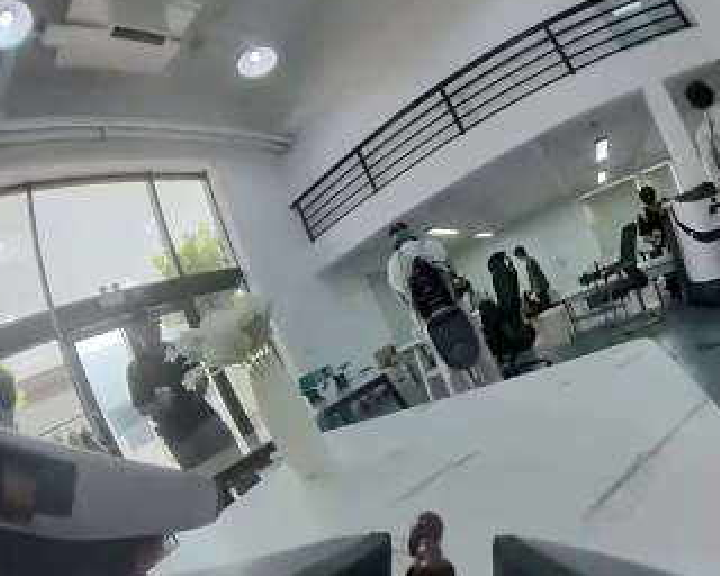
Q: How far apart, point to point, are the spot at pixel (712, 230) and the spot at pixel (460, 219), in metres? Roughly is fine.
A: 4.3 metres
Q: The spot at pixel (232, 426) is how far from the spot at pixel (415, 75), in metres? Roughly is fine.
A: 5.1 metres
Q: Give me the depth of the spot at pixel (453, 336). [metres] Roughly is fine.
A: 2.2 metres
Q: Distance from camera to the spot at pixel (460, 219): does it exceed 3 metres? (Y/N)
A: Y
